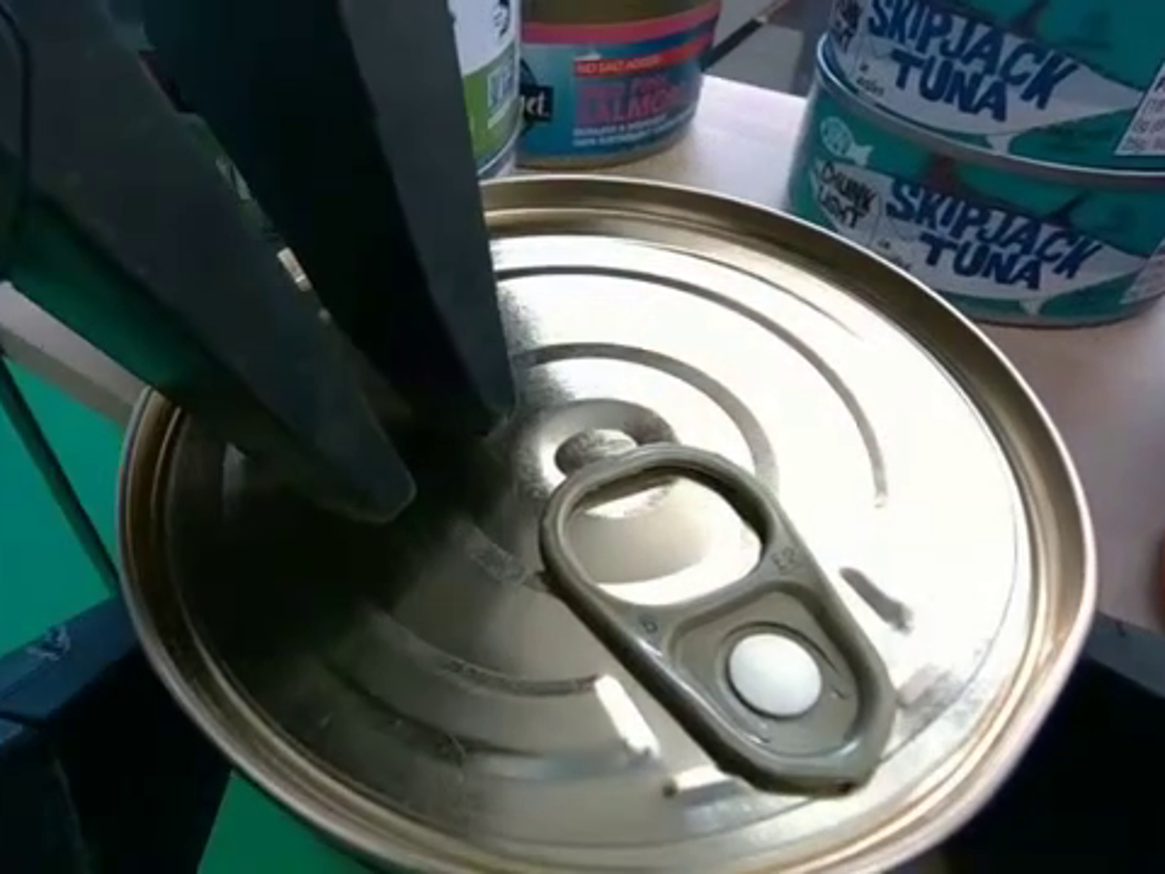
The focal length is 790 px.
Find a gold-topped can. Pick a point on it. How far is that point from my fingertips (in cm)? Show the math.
Where the fingertips would meet: at (583, 573), depth ≈ 10.9 cm
Gold-topped can: at (821, 416), depth ≈ 8.4 cm
Forward = object depth - fingertip depth = 8.4 - 10.9 = -2.5 cm
Right of the fingertips ≈ 2.3 cm
Down from the fingertips ≈ -2.1 cm
Straight-line distance = sqrt(forward^2 + right^2 + down^2) = sqrt((-2.5)^2 + 2.3^2 + (-2.1)^2) = 4.0 cm
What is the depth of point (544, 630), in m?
0.070
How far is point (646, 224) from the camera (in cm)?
10.1
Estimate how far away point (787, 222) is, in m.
0.097
